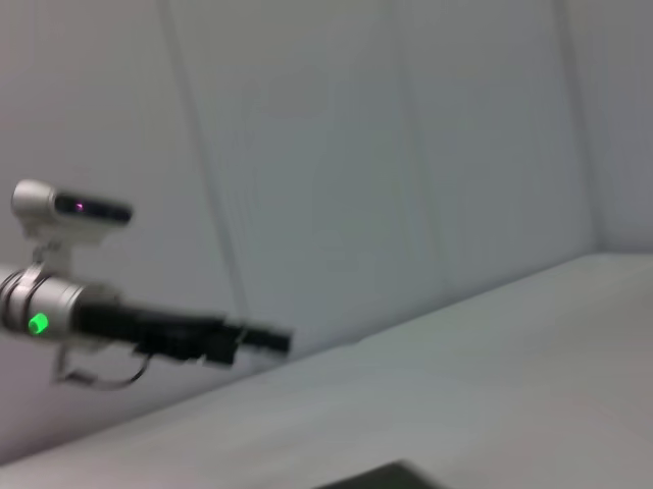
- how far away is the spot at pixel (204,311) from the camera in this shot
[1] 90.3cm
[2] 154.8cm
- 1
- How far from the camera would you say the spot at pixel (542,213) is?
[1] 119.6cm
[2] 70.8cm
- 1
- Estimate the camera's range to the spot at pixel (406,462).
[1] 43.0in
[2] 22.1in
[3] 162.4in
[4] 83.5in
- 2
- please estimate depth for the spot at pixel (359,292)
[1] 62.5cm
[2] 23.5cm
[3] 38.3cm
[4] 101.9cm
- 4
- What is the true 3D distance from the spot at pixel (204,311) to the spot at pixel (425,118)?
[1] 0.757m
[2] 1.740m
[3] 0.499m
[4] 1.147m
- 3
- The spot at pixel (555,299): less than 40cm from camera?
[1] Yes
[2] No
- 2
